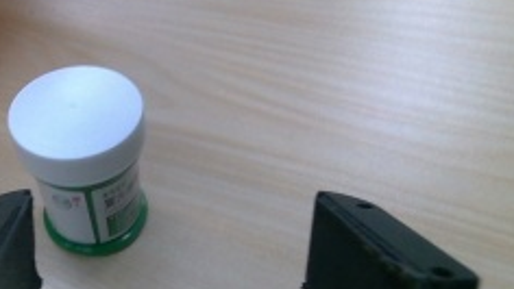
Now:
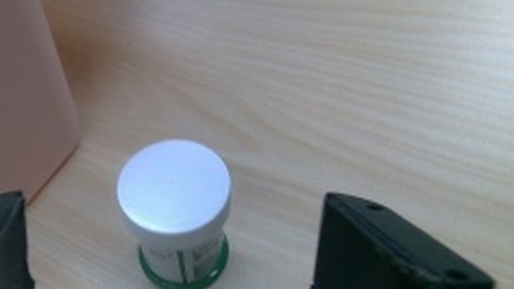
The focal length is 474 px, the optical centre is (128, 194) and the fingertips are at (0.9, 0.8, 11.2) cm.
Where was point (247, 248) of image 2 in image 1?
[167, 205]
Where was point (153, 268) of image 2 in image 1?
[61, 230]
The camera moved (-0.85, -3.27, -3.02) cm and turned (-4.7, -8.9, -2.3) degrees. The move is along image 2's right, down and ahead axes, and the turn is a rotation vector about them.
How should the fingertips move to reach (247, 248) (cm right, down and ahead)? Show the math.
Match in image 1: (167, 205)
Lens distortion: small
Corrected for the turn = (167, 205) rotated by (4.7, 8.9, 2.3) degrees = (243, 169)
Parallax in y = 169 - 248 = -79 px
Pixels from centre = 169 - 194 = -25 px
Depth = (focal length * move down - pixels from centre * move ahead) / parallax = (474 * (-3.27) - (-25) * (-3.02)) / (-79) = (-1549.98 - 75.5) / (-79) = -1625.48 / (-79) = 20.6 cm
Right of the camera = (x - centre x) * depth / focal length = (247 - 128) * 20.6 / 474 = 5.2 cm
Down from the camera = (y - centre y) * depth / focal length = (248 - 194) * 20.6 / 474 = 2.3 cm
From the fingertips = (right, down, depth) - fingertips = (5.2, 2.3, 20.6) - (0.9, 0.8, 11.2) = (4.3, 1.5, 9.4) cm
Between the fingers? no
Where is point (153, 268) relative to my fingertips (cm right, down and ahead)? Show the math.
Match in image 1: (61, 230)
Lens distortion: small
Corrected for the turn = (61, 230) rotated by (4.7, 8.9, 2.3) degrees = (135, 190)
Parallax in y = 190 - 268 = -78 px
Pixels from centre = 190 - 194 = -4 px
Depth = (focal length * move down - pixels from centre * move ahead) / parallax = (474 * (-3.27) - (-4) * (-3.02)) / (-78) = (-1549.98 - 12.08) / (-78) = -1562.06 / (-78) = 20.0 cm
Right of the camera = (x - centre x) * depth / focal length = (153 - 128) * 20.0 / 474 = 1.1 cm
Down from the camera = (y - centre y) * depth / focal length = (268 - 194) * 20.0 / 474 = 3.1 cm
From the fingertips = (right, down, depth) - fingertips = (1.1, 3.1, 20.0) - (0.9, 0.8, 11.2) = (0.2, 2.3, 8.8) cm
Between the fingers? no
